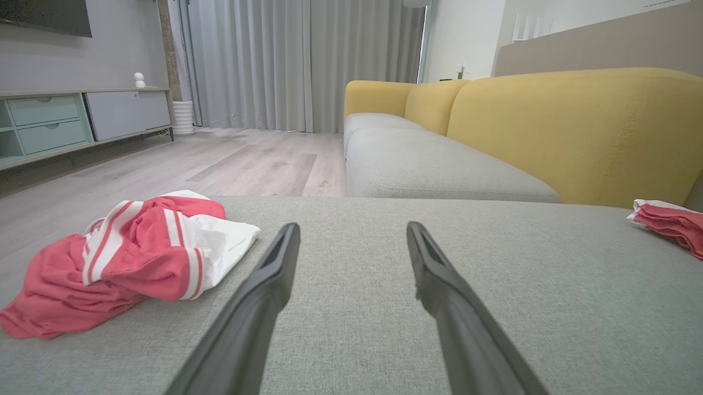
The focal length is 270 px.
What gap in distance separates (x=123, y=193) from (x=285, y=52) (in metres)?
2.693

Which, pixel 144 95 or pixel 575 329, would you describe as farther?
pixel 144 95

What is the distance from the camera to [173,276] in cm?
21.0

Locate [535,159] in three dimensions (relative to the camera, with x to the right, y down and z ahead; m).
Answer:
(0.625, -0.168, 0.900)

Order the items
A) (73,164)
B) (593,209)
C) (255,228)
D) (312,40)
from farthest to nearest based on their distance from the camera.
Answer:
(312,40)
(73,164)
(593,209)
(255,228)

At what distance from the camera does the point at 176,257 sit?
212mm

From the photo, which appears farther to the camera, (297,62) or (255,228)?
(297,62)

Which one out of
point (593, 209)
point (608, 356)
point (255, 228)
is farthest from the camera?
point (593, 209)

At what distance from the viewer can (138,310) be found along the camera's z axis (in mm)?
224

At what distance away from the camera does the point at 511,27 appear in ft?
5.349

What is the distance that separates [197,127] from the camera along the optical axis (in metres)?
3.495

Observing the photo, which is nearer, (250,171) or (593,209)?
(593,209)

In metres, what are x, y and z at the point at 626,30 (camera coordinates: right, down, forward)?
(0.973, -0.633, 0.878)

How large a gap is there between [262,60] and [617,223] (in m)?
3.771

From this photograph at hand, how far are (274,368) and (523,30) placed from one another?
2207mm

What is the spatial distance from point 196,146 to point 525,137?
2.590 m

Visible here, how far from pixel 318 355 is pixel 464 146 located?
121.9 cm

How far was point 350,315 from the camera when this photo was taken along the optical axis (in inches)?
9.07

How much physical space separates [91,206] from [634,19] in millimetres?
2356

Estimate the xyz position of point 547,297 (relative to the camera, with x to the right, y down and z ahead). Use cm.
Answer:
(19.1, 8.6, 25.7)

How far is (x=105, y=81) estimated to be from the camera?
2.148 meters

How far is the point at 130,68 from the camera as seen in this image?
243.1 cm

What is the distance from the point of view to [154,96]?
2298 mm
